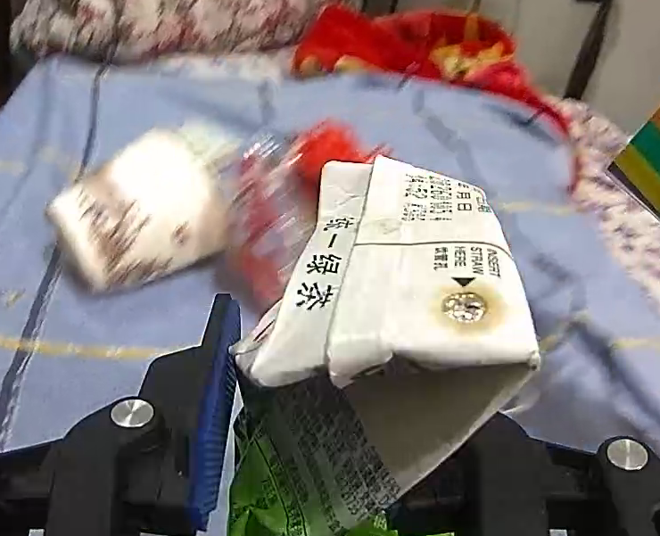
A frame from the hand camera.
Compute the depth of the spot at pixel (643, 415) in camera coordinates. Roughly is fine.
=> Looks like 27 centimetres.
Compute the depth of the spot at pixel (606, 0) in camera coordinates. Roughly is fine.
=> Looks like 103 centimetres.
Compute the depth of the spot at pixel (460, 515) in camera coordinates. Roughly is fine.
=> Looks like 7 centimetres.
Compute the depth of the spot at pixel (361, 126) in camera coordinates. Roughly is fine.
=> Looks like 49 centimetres.
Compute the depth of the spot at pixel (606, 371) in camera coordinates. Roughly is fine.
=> Looks like 29 centimetres.
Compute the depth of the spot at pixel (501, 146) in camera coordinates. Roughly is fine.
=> Looks like 51 centimetres.
